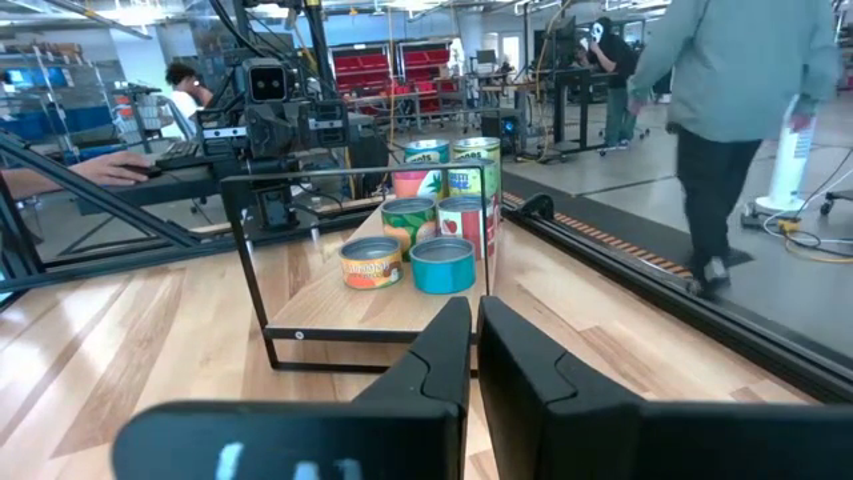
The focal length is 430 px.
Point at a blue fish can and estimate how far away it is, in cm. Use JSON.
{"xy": [443, 255], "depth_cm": 43.2}
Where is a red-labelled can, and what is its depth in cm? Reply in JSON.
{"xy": [460, 208], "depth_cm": 47.1}
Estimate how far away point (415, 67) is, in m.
3.518
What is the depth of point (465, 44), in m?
3.634
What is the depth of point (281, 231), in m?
0.725
